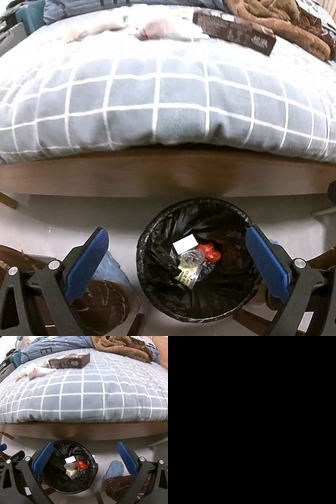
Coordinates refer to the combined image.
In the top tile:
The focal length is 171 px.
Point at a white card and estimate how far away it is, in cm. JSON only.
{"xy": [184, 243], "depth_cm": 50.9}
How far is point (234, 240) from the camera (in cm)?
40.6
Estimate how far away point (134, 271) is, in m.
0.521
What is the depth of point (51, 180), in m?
0.274
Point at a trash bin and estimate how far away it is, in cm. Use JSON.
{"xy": [197, 261], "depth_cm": 48.3}
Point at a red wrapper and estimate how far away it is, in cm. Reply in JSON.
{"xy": [209, 251], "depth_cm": 50.6}
